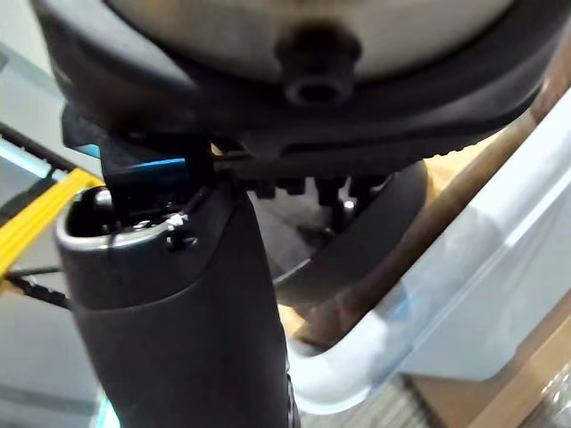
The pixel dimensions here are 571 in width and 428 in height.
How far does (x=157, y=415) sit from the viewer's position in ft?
0.205

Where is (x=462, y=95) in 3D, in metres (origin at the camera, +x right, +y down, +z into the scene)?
(0.033, -0.024, 0.052)

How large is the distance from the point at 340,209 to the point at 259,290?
0.248 ft

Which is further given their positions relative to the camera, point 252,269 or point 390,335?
point 390,335

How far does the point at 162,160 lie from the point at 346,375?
0.132 meters

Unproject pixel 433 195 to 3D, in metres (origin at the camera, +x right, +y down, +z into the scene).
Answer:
(0.072, -0.011, 0.137)

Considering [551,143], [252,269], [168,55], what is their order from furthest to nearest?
[551,143] → [252,269] → [168,55]

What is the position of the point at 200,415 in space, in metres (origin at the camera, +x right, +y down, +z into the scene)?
(-0.022, 0.048, 0.065)

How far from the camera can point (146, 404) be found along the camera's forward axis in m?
0.061

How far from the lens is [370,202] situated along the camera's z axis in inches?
5.17

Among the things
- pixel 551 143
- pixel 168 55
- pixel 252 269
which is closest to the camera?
pixel 168 55

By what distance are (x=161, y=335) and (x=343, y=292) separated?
11.0 cm

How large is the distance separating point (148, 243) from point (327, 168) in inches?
1.87

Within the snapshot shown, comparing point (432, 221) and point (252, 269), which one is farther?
point (432, 221)

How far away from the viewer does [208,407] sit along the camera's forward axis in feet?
0.215

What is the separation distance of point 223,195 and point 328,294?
0.106 m

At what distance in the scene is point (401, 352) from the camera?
0.133 meters

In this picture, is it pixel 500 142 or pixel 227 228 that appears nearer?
pixel 227 228

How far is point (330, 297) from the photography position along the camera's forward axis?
15.0cm

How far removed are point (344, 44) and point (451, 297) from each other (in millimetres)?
128

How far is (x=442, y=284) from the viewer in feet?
0.429

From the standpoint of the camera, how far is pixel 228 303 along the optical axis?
6.2 centimetres

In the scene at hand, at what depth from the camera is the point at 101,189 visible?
0.063 m
